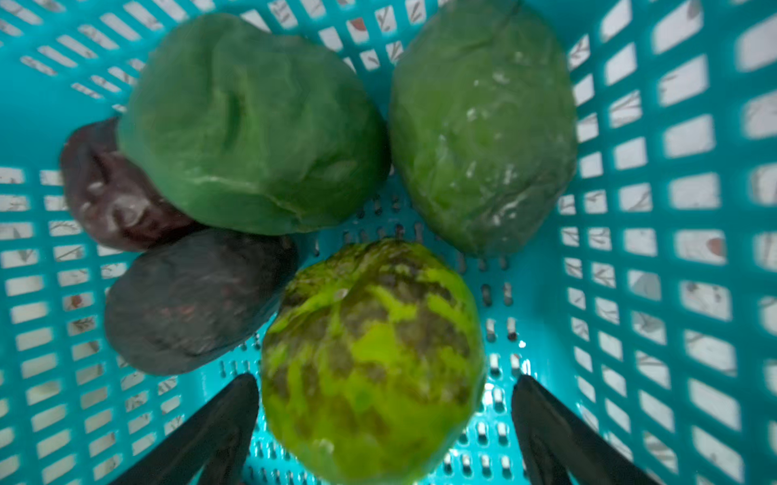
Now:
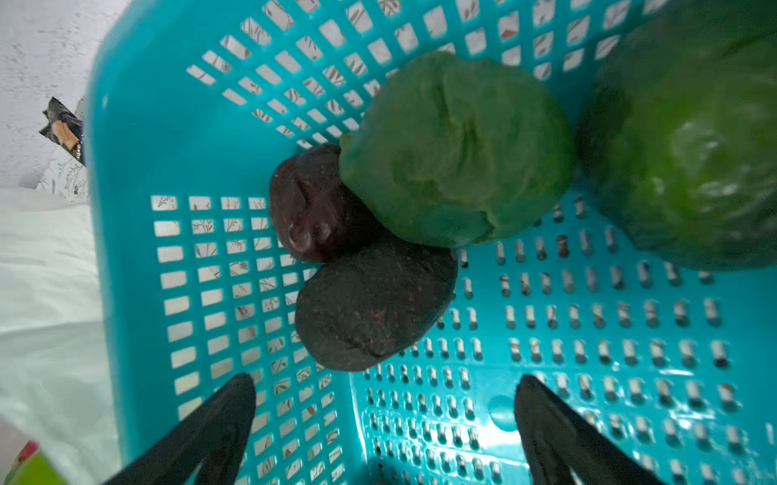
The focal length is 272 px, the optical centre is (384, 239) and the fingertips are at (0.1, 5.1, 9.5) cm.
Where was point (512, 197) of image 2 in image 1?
[293, 181]
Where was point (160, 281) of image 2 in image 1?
out of view
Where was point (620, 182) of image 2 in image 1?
[402, 171]
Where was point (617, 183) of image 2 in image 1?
[401, 172]
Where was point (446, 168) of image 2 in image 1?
[206, 144]
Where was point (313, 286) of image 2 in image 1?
[120, 282]
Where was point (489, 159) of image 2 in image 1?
[259, 138]
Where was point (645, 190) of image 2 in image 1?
[415, 180]
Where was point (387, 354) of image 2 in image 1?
[209, 352]
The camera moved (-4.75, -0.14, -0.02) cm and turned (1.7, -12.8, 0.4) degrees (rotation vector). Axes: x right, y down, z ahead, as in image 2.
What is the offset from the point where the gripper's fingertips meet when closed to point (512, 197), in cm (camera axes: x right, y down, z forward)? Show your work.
In image 1: (293, 181)
Lens distortion: small
Corrected for the turn = (293, 181) rotated by (-1.7, 12.8, -0.4) degrees = (357, 192)
Disparity in x = 357 - 512 = -155 px
Pixels from centre = 357 - 384 = -27 px
Depth = (focal length × move right - pixels from centre × move ahead) / disparity = (272 × (-4.75) - (-27) × (-0.02)) / (-155) = (-1292 - 0.54) / (-155) = -1292.54 / (-155) = 8.3 cm
Right of the camera = (x - centre x) × depth / focal length = (512 - 384) × 8.3 / 272 = 3.9 cm
Down from the camera = (y - centre y) × depth / focal length = (197 - 239) × 8.3 / 272 = -1.3 cm
Offset = (right, down, depth) - fingertips = (3.9, -1.3, 8.3) - (0.1, 5.1, 9.5) = (3.8, -6.4, -1.2) cm
Between the fingers? no
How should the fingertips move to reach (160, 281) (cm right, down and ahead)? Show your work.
In image 1: out of view, so can't triangulate
Depth by eye ≈ 12.0 cm
Right of the camera = (x - centre x) × depth / focal length = (160 - 384) × 12.0 / 272 = -9.9 cm
Down from the camera = (y - centre y) × depth / focal length = (281 - 239) × 12.0 / 272 = 1.9 cm
Offset = (right, down, depth) - fingertips = (-9.9, 1.9, 12.0) - (0.1, 5.1, 9.5) = (-10.0, -3.2, 2.5) cm
Between the fingers? no
